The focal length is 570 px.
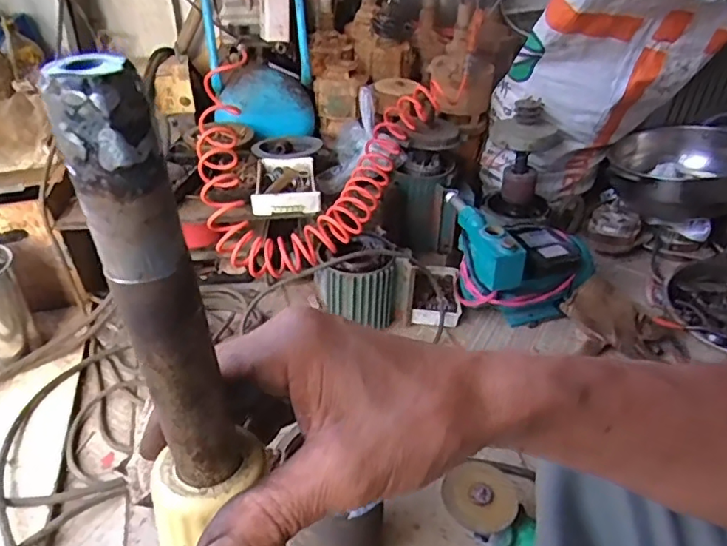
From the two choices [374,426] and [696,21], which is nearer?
[374,426]

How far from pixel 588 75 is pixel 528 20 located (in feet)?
1.975

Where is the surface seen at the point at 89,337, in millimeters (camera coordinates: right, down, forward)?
(-530, 125, 1120)

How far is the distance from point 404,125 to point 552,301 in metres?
0.514

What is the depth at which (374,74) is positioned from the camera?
157.8cm

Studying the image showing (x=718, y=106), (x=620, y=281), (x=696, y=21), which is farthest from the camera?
(x=718, y=106)

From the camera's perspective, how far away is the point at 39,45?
1366 mm

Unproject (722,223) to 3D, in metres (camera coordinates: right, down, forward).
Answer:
(0.881, -0.121, 1.370)

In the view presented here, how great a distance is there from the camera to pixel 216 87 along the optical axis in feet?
4.467

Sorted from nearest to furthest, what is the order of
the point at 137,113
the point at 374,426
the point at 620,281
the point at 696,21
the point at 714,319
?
the point at 137,113 → the point at 374,426 → the point at 714,319 → the point at 696,21 → the point at 620,281

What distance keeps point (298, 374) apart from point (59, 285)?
3.659 feet

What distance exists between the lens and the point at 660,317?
107.1 centimetres

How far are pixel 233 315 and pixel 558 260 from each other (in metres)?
0.677

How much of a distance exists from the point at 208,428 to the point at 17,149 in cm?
116.2

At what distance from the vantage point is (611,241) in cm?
142.7

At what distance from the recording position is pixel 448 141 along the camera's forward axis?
1318 millimetres

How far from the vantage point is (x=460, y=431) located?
0.220 metres

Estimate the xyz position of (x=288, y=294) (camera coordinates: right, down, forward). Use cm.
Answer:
(-16.6, 4.6, 126.6)

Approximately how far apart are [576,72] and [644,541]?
3.737ft

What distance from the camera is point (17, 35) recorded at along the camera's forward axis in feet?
4.277

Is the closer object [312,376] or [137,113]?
[137,113]

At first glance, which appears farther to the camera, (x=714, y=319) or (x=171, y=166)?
(x=171, y=166)

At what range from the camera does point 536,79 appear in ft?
4.219
